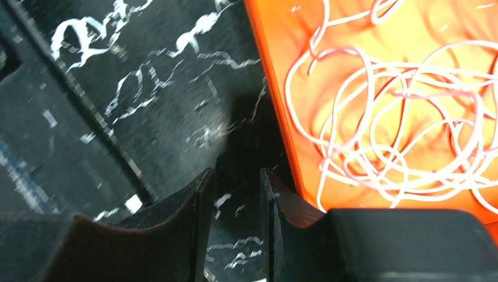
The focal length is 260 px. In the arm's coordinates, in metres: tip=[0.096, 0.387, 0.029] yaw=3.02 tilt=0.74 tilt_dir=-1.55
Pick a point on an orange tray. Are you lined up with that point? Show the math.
Orange tray: pixel (429, 23)
Spot straight below the gripper: (239, 168)
Error right in the image ≈ 0.104 m
Error up in the image ≈ 0.082 m
Image right, in the arm's axes = (cos(yaw), sin(yaw)) = (cos(3.02), sin(3.02)) = (-0.993, 0.121)
Image up, in the arm's axes = (-sin(yaw), cos(yaw)) = (-0.121, -0.993)
Move = error right · image right + error up · image up = 0.104 · (-0.993, 0.121) + 0.082 · (-0.121, -0.993) = (-0.113, -0.069) m
Goal = tip + move = (0.096, 0.387) + (-0.113, -0.069) = (-0.017, 0.318) m
Length of the move = √((-0.113)² + (-0.069)²) = 0.132 m
Lined up (within 0.02 m)? 0.132 ≥ 0.02, so no
